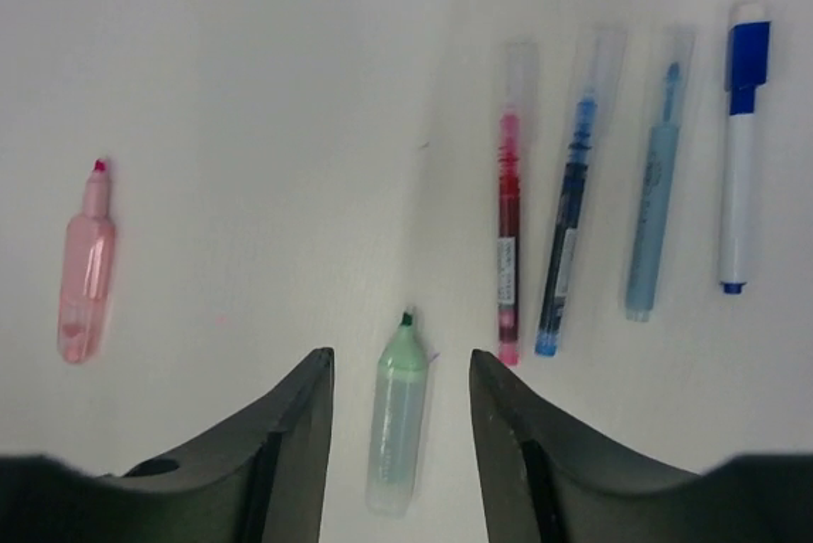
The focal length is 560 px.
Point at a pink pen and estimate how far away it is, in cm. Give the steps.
Location: (92, 233)
Edge pixels: (75, 361), (100, 160)
Apparent span = sqrt((100 - 75)**2 + (361 - 160)**2) = 203 px
Actual span ~ 11.7 cm
Depth = focal length * actual span / apparent span = 560 * 11.7 / 203 = 32.3 cm
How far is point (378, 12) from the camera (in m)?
0.25
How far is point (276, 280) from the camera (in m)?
0.29
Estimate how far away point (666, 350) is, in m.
0.24
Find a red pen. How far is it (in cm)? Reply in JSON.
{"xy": [520, 53], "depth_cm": 23.9}
